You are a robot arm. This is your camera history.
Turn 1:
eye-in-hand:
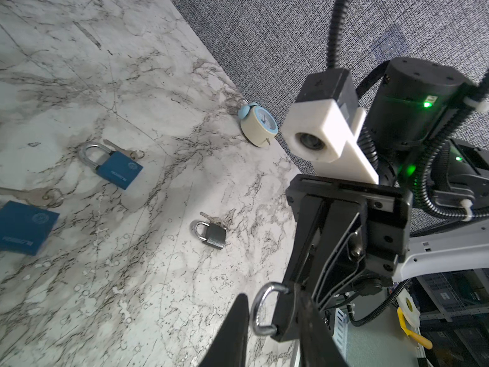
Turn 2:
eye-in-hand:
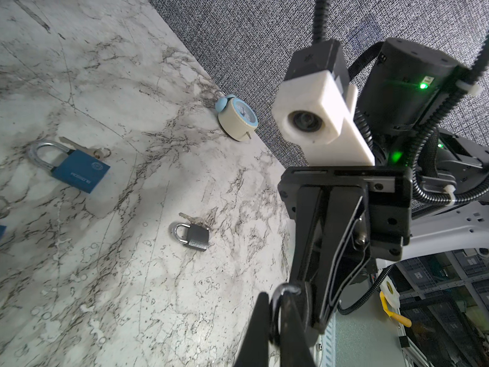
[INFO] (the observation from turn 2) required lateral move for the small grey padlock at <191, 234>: Left
